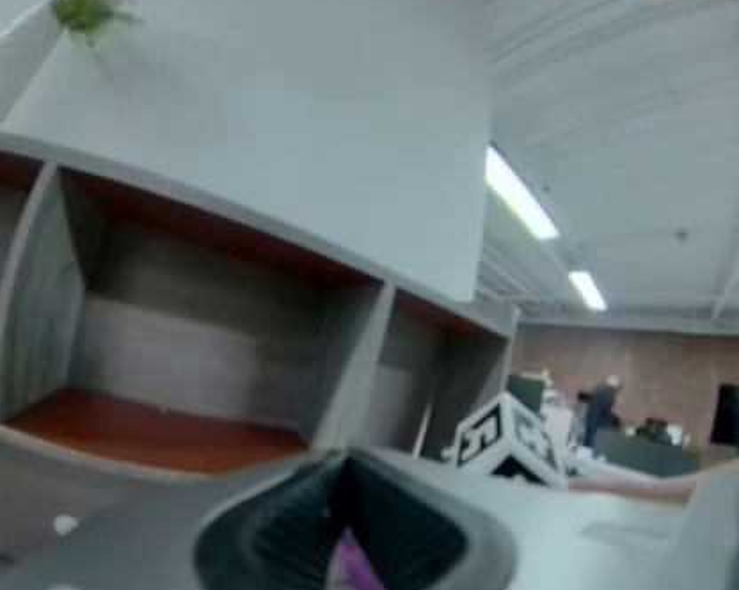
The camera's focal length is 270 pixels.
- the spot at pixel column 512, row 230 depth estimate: 278 centimetres
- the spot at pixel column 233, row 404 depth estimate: 29 centimetres
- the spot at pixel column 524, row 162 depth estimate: 189 centimetres
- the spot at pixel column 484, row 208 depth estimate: 62 centimetres
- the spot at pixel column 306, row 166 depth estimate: 37 centimetres
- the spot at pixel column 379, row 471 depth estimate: 8 centimetres
